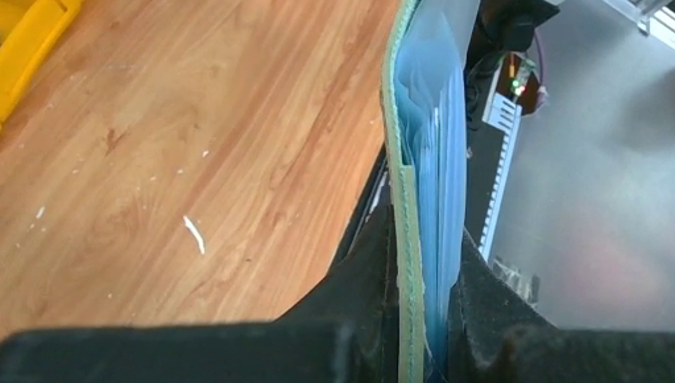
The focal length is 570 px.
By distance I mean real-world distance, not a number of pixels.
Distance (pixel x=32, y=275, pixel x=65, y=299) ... 27 mm
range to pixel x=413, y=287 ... 91 mm
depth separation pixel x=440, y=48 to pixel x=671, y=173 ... 592 mm
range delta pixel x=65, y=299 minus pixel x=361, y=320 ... 350 mm
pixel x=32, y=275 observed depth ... 433 mm
